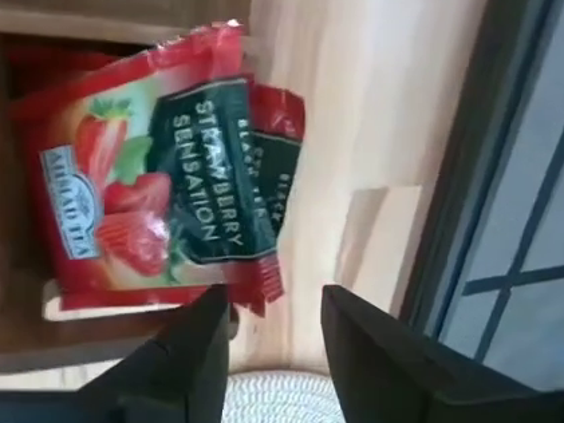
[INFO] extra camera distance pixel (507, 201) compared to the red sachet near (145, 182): 58 inches.
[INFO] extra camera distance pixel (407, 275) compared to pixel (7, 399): 9 inches.
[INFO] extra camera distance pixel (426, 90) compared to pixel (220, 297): 4 inches.
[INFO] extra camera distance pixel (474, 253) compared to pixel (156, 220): 5 inches.
